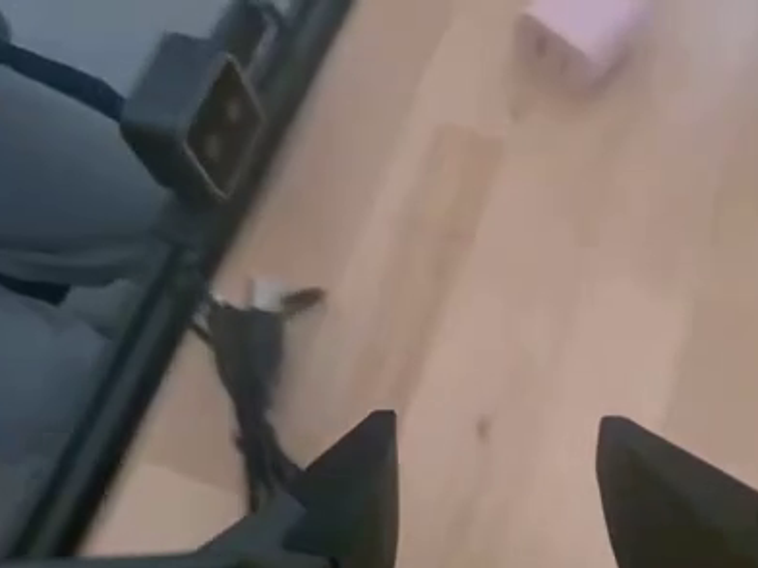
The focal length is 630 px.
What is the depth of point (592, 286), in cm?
25.4
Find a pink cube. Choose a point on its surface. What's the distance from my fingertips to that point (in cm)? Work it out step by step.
Where the fingertips would meet: at (504, 454), depth ~ 10.9 cm
Pink cube: at (575, 31), depth ~ 25.9 cm
Ahead = object depth - fingertip depth = 25.9 - 10.9 = 15.0 cm
Right of the fingertips ~ 4.4 cm
Down from the fingertips ~ -14.9 cm
Total distance = sqrt(ahead**2 + right**2 + down**2) = sqrt(15.0**2 + 4.4**2 + (-14.9)**2) = 21.6 cm
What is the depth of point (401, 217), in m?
0.261
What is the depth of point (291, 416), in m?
0.236
